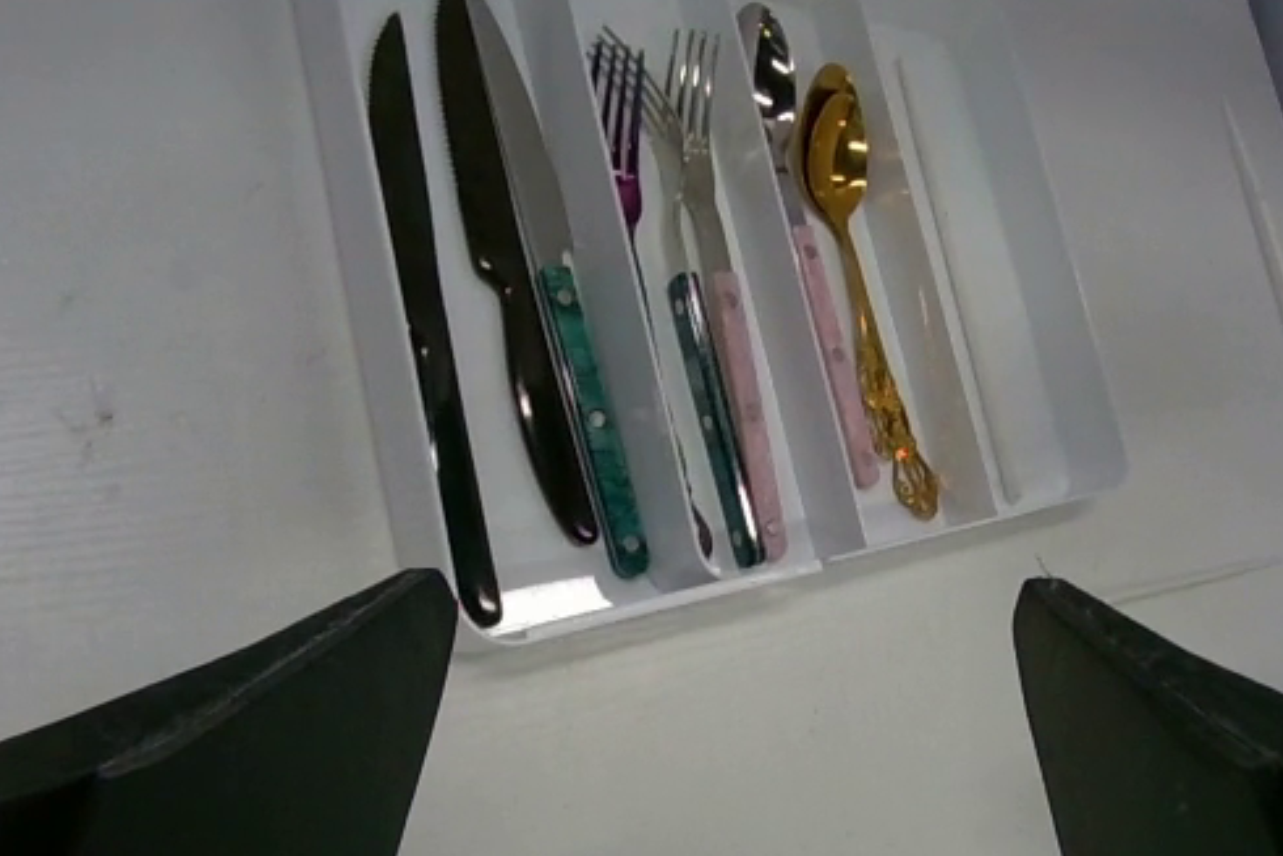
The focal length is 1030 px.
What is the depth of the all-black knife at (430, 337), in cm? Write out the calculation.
Physical size ≈ 20.5 cm
Edges: (379, 38), (480, 626)
Size in the image = √((480 − 379)² + (626 − 38)²) = 597 px
Depth = focal length × physical size / size in the image = 1030 × 20.5 / 597 = 35.4 cm
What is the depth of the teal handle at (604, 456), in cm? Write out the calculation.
Physical size ≈ 11.4 cm
Edges: (557, 266), (634, 576)
Size in the image = √((634 − 557)² + (576 − 266)²) = 319 px
Depth = focal length × physical size / size in the image = 1030 × 11.4 / 319 = 36.8 cm
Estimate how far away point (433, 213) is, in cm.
35.3
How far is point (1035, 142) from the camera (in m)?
0.525
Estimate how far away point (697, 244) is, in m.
0.413
